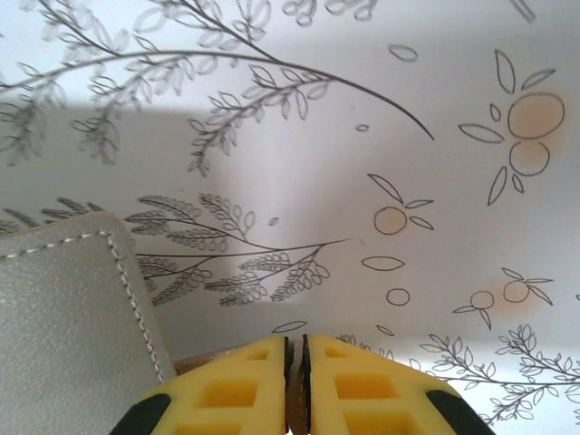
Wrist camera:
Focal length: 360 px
Range to the card holder seen at 63,308, in metres?
~0.068 meters.

How far is pixel 562,178 from where the picture was taken, in metres?
~0.088 meters.

How far from the camera would you say pixel 553,207 is, in metres?
~0.090 meters.

what is distance of pixel 243,120 to the camera
I need it in metres.
~0.093 meters.

camera to pixel 240,179 distance pls
I need it in metres.
~0.097 meters.

Checking: how far is pixel 328,172 from my camera right now, in metres?
~0.094 meters.

Checking: how far is pixel 485,36 from my camera right now, in metres?
~0.082 meters.

Could you estimate how far pixel 122,40 is from the camera, in metres?
~0.091 meters.

